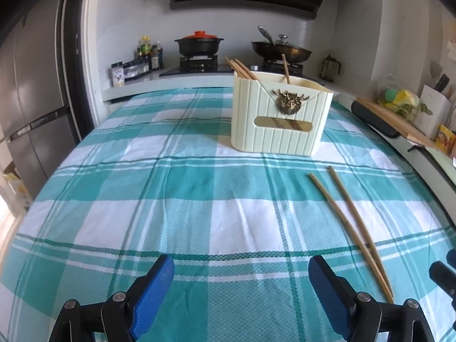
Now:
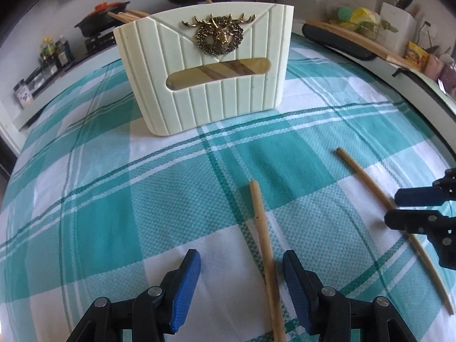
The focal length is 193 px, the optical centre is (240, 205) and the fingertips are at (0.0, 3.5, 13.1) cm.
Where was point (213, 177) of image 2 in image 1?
[265, 178]
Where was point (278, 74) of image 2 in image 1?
[316, 135]
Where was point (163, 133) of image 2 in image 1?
[240, 149]
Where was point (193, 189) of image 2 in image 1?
[253, 179]
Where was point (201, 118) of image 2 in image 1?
[265, 148]
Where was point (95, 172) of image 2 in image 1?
[189, 153]
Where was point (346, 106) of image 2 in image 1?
[359, 167]
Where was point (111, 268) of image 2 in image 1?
[188, 200]
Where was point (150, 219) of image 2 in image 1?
[223, 185]
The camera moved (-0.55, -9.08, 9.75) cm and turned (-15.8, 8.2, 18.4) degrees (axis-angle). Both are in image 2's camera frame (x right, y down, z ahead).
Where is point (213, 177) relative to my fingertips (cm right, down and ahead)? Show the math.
Same point in image 1: (265, 178)
Lens distortion: small
With the camera's turn undone = (265, 178) rotated by (15.8, -8.2, -18.4) degrees = (219, 118)
Shift in y = 118 - 177 = -59 px
Pixels from centre = 118 - 205 = -87 px
Depth = (focal length * move down - pixels from centre * move ahead) / shift = (193 * (-9.08) - (-87) * 9.75) / (-59) = (-1752.44 - (-848.25)) / (-59) = -904.19 / (-59) = 15.3 cm
Right of the camera = (x - centre x) * depth / focal length = (213 - 240) * 15.3 / 193 = -2.1 cm
Down from the camera = (y - centre y) * depth / focal length = (177 - 205) * 15.3 / 193 = -2.2 cm
From the fingertips = (right, down, depth) - fingertips = (-2.1, -2.2, 15.3) - (0.0, 3.5, 13.1) = (-2.1, -5.7, 2.2) cm
Is that point where the fingertips would close? no
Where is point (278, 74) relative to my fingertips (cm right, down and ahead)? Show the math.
Same point in image 1: (316, 135)
Lens distortion: too large to triangulate
Depth ≈ 16.1 cm
Right of the camera ≈ 4.0 cm
Down from the camera ≈ -13.3 cm
From the fingertips = (right, down, depth) - fingertips = (4.0, -13.3, 16.1) - (0.0, 3.5, 13.1) = (4.0, -16.8, 3.0) cm
Is that point where the fingertips would close? no
